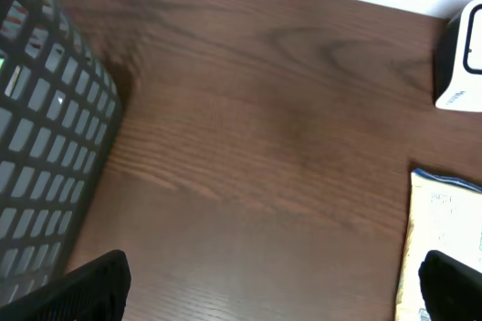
planar fingertip move to the grey basket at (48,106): 20 cm left / 0 cm up
the grey basket approach depth from fingertips: 18 cm
